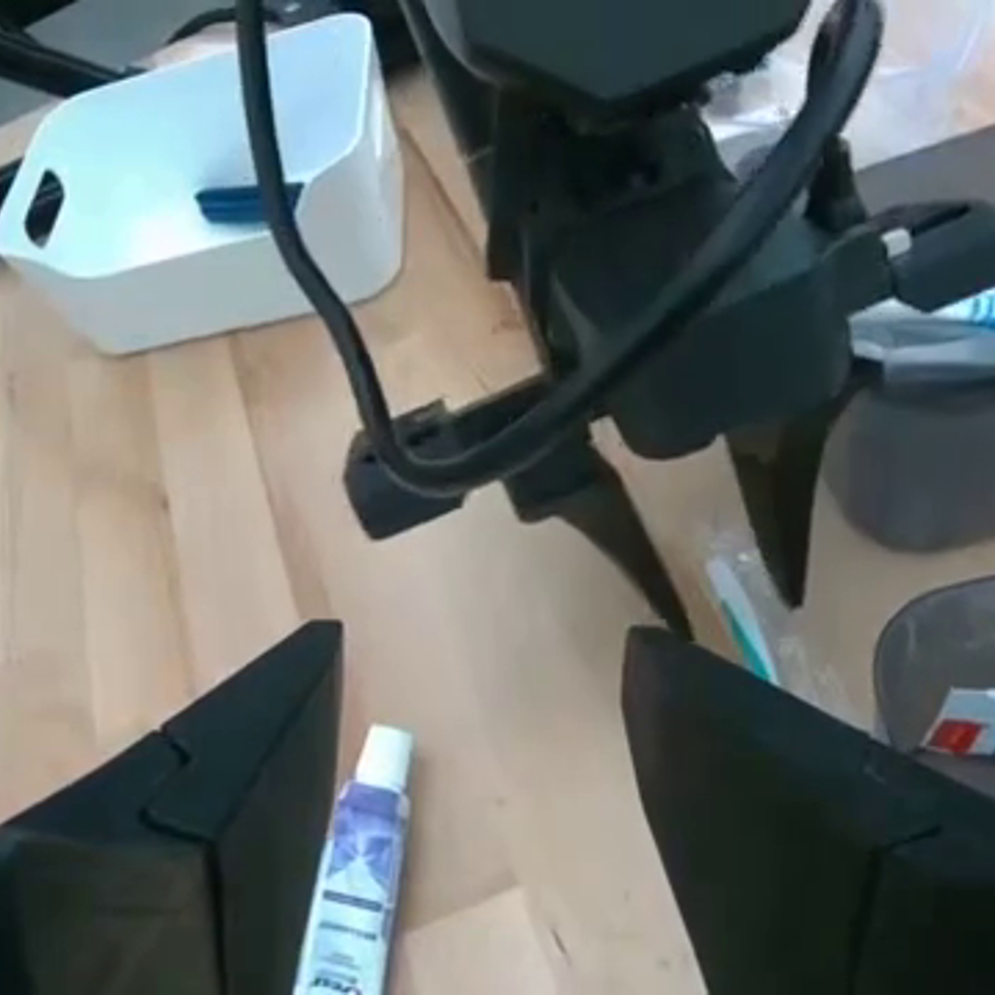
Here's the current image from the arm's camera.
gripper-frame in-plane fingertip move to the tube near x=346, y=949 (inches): left: 1.2, down: 6.5
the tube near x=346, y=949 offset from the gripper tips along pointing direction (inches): 4.4
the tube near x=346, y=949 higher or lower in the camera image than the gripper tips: lower
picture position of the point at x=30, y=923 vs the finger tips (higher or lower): lower
